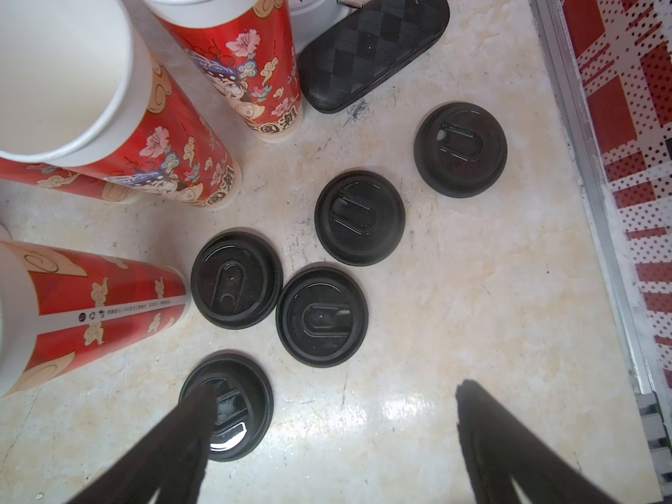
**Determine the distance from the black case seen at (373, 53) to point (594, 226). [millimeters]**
About 282 millimeters apart.

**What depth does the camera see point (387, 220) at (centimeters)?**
The depth is 26.7 centimeters.

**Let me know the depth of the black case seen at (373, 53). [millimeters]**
Roughly 264 millimeters from the viewpoint.

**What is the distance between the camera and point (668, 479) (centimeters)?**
Depth: 28.0 centimeters.

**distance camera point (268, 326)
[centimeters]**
Roughly 28.0 centimeters from the viewpoint.

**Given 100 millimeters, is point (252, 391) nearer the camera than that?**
no

